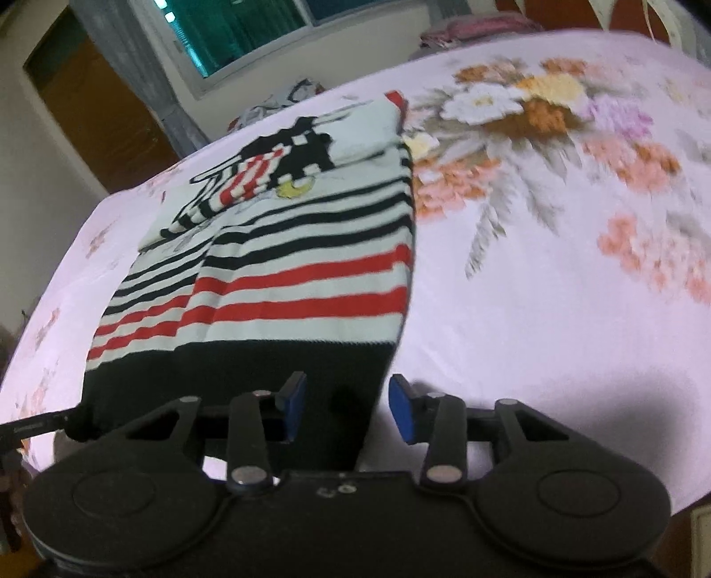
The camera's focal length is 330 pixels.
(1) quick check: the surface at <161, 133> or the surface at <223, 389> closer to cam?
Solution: surface at <223, 389>
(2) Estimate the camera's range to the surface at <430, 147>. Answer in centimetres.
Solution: 33.2
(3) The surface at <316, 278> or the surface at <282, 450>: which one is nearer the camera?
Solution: surface at <282, 450>
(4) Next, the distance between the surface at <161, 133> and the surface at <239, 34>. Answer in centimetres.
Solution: 89.4
